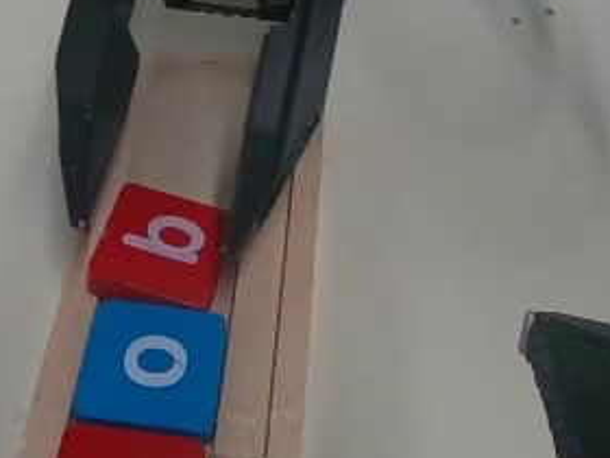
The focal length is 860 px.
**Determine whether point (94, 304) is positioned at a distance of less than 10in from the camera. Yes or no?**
yes

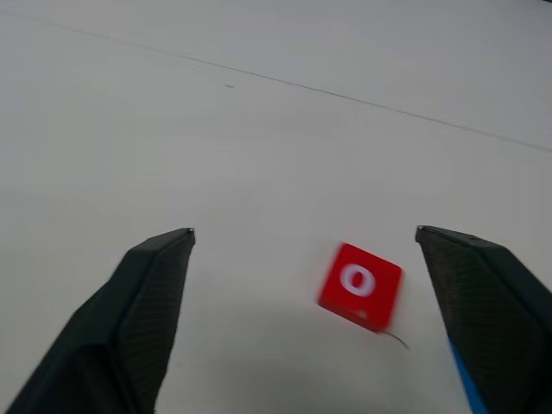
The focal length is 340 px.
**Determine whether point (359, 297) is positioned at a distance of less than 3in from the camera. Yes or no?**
no

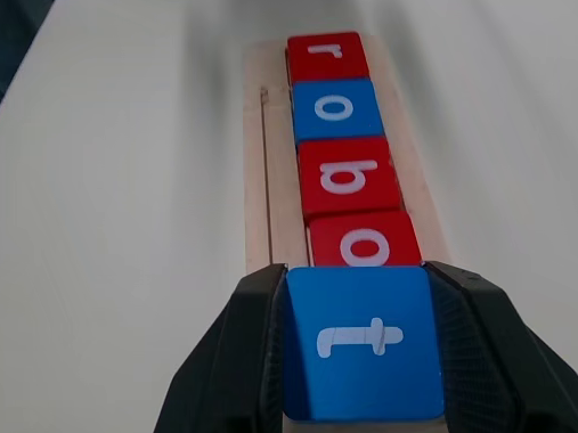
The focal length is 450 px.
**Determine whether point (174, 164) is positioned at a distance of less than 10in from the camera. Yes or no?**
yes

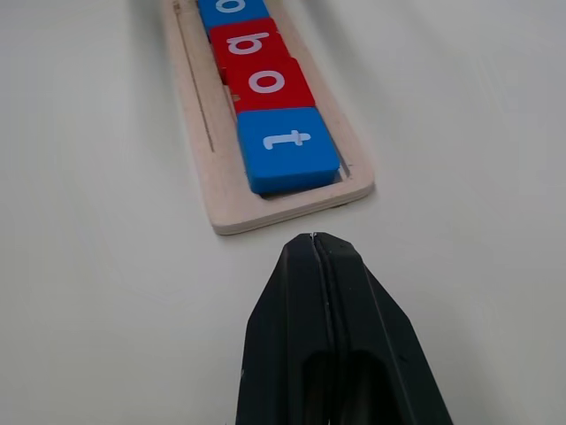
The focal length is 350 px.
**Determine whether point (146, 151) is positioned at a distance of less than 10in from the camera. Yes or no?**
yes

